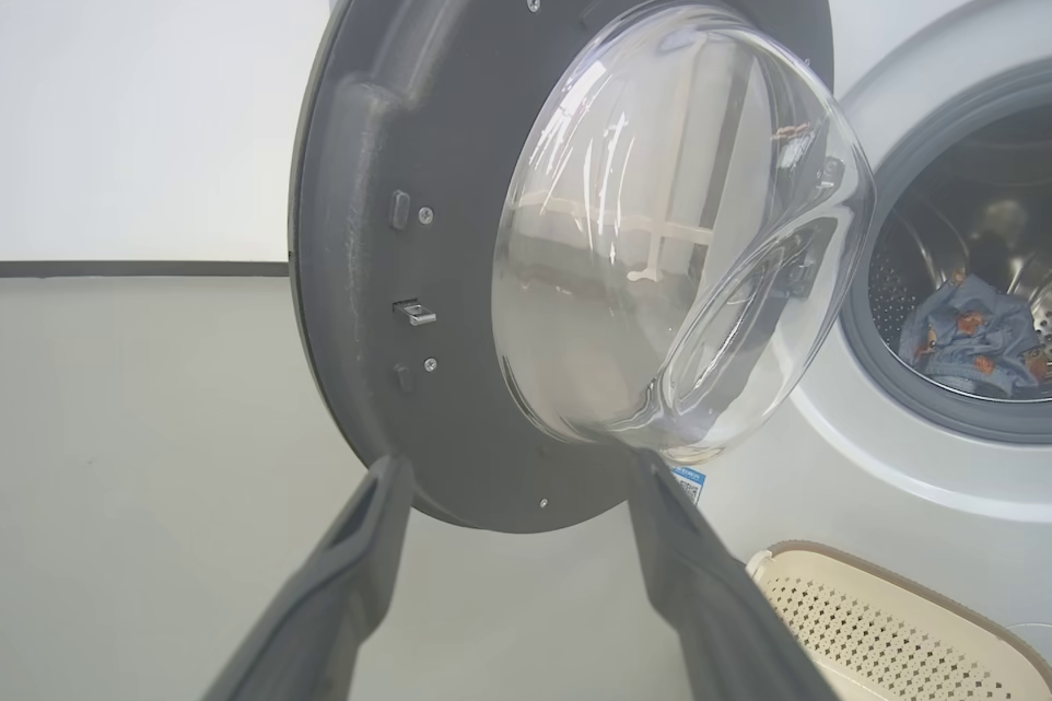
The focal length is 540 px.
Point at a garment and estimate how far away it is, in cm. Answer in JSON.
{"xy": [968, 341], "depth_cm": 58.0}
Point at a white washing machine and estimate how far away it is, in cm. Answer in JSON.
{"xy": [1037, 101], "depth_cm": 39.7}
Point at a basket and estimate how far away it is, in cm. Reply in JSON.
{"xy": [949, 689], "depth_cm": 52.9}
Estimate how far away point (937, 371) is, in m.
0.597
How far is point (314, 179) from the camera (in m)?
0.227
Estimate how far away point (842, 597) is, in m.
0.579
